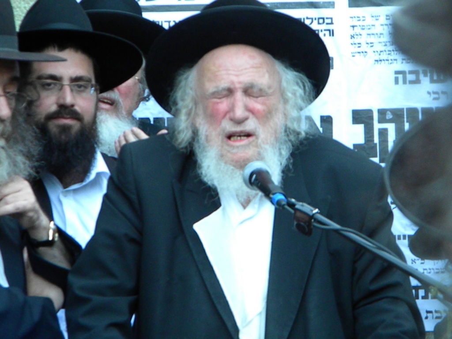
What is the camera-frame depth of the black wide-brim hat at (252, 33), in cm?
362.0
